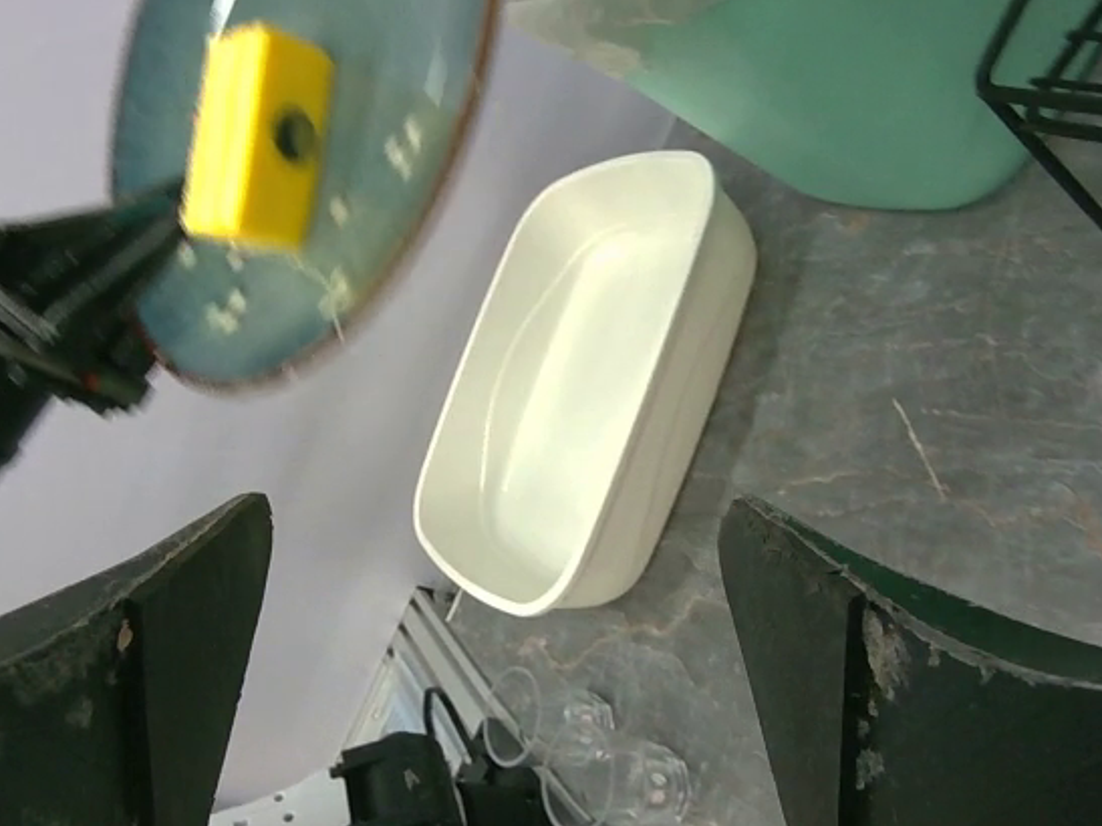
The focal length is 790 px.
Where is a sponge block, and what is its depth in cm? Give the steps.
Pixel: (268, 81)
Endpoints: (241, 245), (275, 28)
Span in pixels = sqrt((275 - 241)**2 + (245 - 28)**2) = 220 px
Physical span ~ 6.8 cm
Distance = focal length * physical span / span in pixels = 790 * 6.8 / 220 = 24.4 cm
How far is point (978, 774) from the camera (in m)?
0.070
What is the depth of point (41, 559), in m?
0.676
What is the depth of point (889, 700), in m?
0.086
